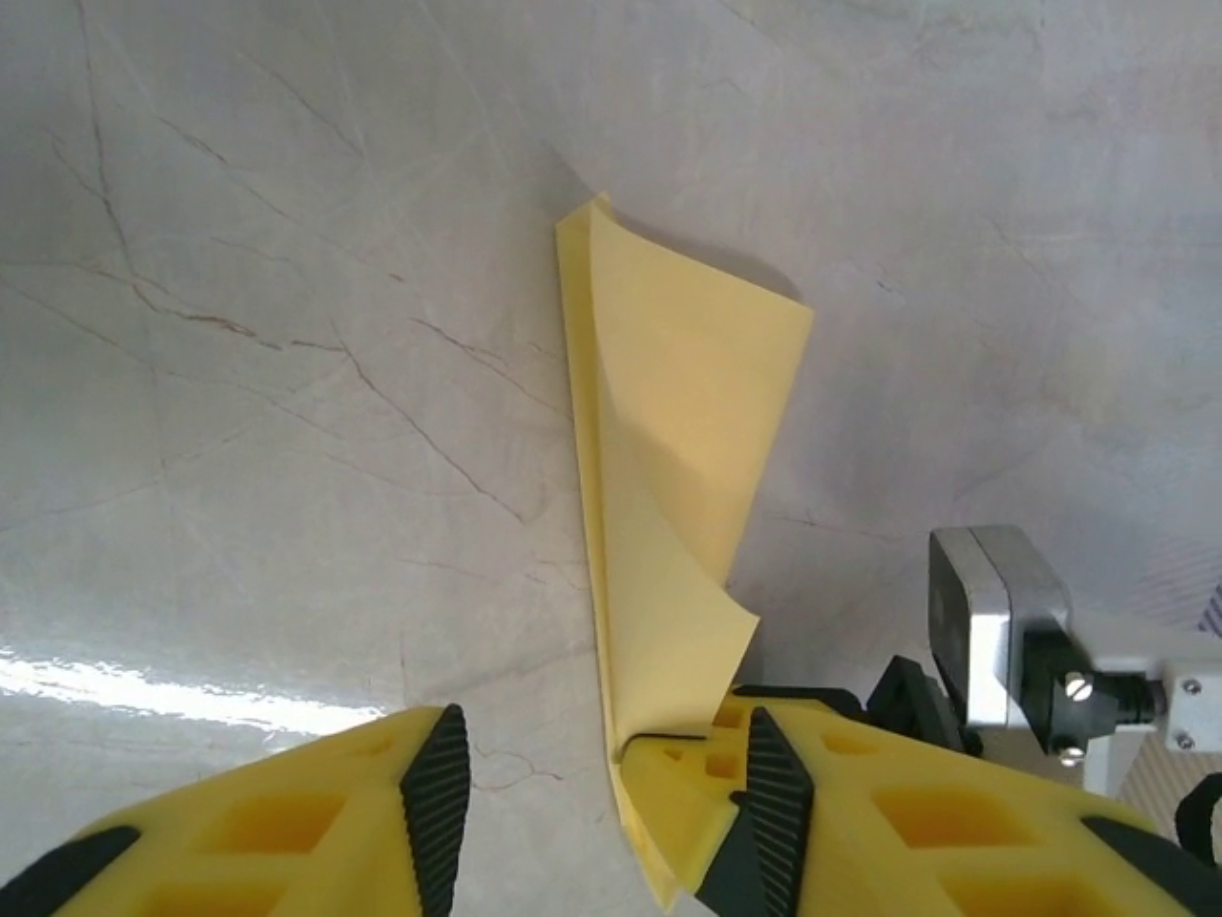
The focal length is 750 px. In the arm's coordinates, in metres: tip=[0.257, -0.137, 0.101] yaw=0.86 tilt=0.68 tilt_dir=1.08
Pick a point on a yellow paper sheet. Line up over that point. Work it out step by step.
Yellow paper sheet: at (684, 354)
Going straight down, the gripper lands at: (352, 530)
Error right in the image: about 0.089 m
Error up in the image: about 0.027 m
Image right, in the arm's axes = (cos(yaw), sin(yaw)) = (cos(0.86), sin(0.86)) = (0.652, 0.758)
Image up, in the arm's axes = (-sin(yaw), cos(yaw)) = (-0.758, 0.652)
Move = error right * image right + error up * image up = 0.089 * (0.652, 0.758) + 0.027 * (-0.758, 0.652) = (0.038, 0.085) m
Goal = tip + move = (0.257, -0.137) + (0.038, 0.085) = (0.295, -0.052) m
Length of the move = sqrt(0.038^2 + 0.085^2) = 0.093 m
Lined up before the move (within 0.02 m)? 0.093 >= 0.02, so no
